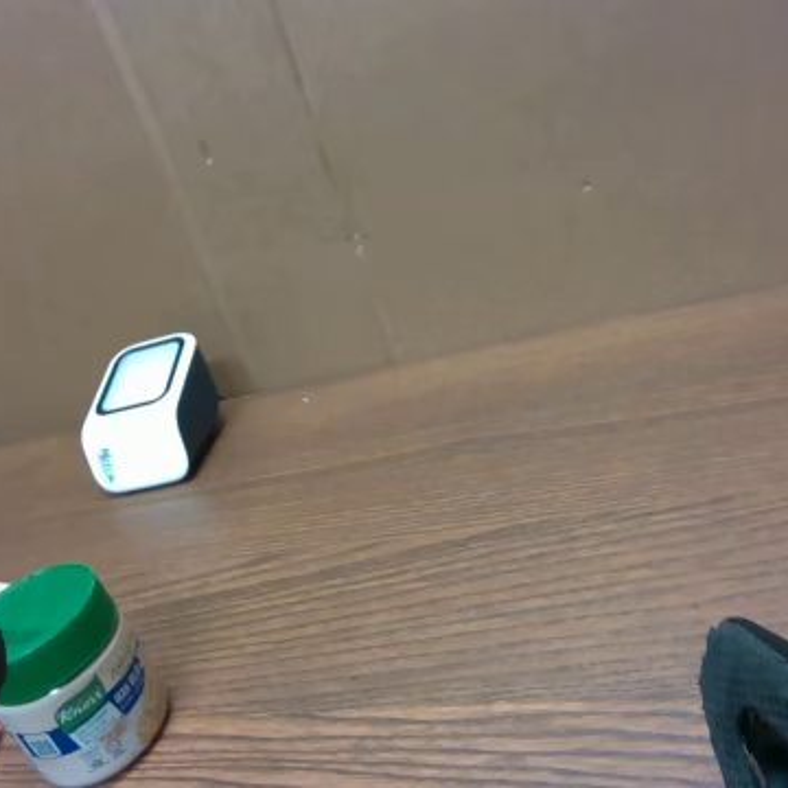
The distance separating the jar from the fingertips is 265 millimetres.
